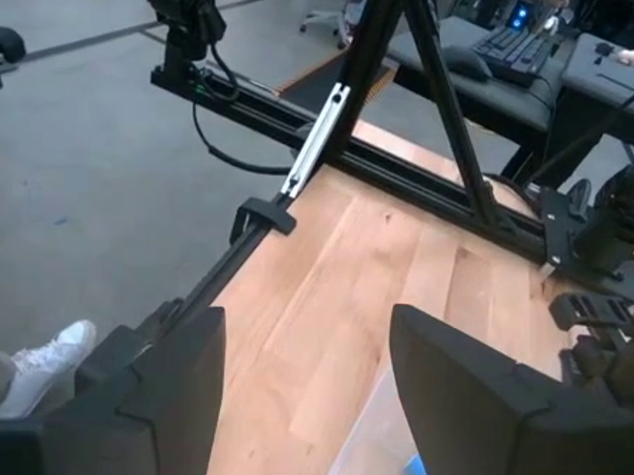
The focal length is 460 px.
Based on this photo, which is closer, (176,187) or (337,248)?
(337,248)

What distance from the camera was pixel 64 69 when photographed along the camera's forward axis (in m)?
2.31

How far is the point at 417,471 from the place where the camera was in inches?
12.75

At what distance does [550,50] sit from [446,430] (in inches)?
50.89

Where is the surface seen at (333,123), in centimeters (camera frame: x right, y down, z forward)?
(1.8, -13.8, 56.9)

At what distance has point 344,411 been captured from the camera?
355 mm

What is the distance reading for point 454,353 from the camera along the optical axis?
0.269 ft

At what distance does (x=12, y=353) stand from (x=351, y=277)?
1.11m

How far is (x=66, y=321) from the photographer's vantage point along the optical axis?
1263 millimetres

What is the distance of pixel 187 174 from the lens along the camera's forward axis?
6.419 feet

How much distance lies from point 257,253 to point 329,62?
333.9cm

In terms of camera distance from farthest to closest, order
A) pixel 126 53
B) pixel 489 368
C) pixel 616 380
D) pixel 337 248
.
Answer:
pixel 126 53
pixel 337 248
pixel 616 380
pixel 489 368

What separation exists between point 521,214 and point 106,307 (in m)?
1.17

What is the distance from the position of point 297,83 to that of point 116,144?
144.6cm

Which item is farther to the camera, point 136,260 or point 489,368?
point 136,260

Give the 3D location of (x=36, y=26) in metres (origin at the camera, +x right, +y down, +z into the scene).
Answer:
(-1.654, -1.251, 2.568)

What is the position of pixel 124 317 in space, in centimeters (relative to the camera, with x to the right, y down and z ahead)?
(-58.0, 24.2, 133.8)

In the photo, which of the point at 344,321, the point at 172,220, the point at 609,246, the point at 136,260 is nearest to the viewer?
the point at 344,321

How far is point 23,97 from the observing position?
2.01 meters

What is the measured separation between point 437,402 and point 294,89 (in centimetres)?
304.7

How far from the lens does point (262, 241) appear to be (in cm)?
47.4

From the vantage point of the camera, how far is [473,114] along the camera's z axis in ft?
2.99

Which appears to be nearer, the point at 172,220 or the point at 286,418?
the point at 286,418
